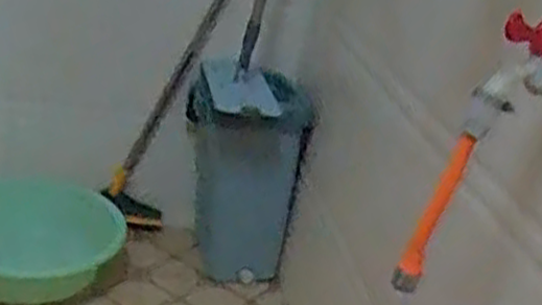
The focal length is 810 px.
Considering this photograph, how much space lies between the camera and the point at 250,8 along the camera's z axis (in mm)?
1450

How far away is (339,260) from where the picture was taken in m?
1.39

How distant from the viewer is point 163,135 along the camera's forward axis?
159.5 centimetres

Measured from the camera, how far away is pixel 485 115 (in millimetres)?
672

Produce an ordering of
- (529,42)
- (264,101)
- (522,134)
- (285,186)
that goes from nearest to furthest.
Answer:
1. (529,42)
2. (522,134)
3. (264,101)
4. (285,186)

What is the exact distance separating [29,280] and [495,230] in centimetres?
87.3

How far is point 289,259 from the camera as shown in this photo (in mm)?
1574

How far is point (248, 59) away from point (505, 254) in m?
0.79

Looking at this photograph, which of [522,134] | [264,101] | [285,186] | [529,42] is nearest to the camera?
[529,42]

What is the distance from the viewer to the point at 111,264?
56.42 inches

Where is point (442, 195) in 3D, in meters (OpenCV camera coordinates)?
(0.142, 0.036, 0.678)

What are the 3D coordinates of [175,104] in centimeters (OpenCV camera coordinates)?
(-18.3, -9.1, 155.7)

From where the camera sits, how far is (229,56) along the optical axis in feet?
4.84

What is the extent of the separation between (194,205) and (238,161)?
0.13 metres

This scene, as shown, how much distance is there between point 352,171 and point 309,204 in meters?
0.19

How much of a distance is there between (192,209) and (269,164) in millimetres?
182

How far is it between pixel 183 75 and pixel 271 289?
440 mm

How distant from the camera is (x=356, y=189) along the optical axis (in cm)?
136.0

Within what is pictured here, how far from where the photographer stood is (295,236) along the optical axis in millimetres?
1561

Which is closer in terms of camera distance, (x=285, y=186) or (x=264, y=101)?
(x=264, y=101)

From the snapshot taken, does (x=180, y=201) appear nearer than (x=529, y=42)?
No

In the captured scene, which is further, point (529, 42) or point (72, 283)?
point (72, 283)

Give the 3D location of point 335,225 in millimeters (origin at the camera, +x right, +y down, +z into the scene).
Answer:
(113, 127, 1420)
